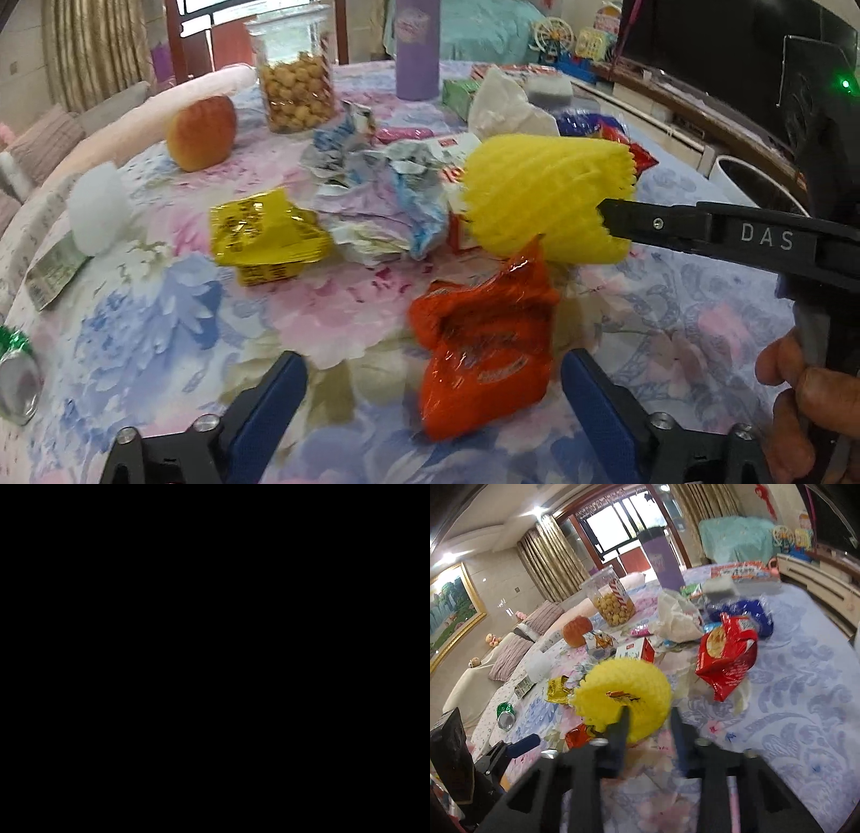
the point at x=630, y=770 distance from the red snack bag located at x=728, y=653 ... 5.5 inches
farther target (the point at x=700, y=629, the red snack bag located at x=728, y=653) ... the point at x=700, y=629
the point at x=637, y=529 z-depth ... 105.7 inches
sensor-to-book located at x=739, y=570 distance ... 12.2 inches
camera range to the point at x=752, y=655 ... 5.1 inches
